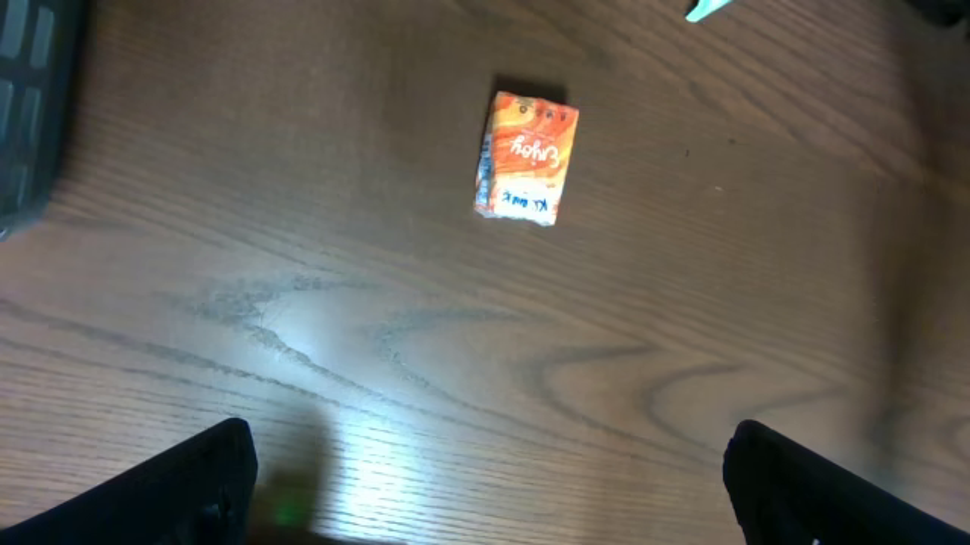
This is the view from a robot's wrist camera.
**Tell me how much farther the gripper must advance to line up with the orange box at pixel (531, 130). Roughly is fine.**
About 9 inches.

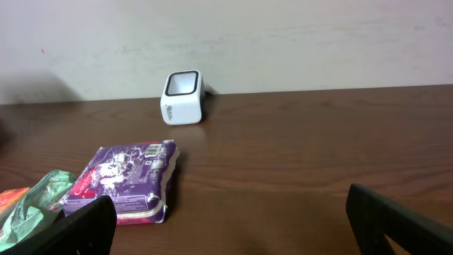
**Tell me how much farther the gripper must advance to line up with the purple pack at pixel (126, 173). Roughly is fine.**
About 7 inches.

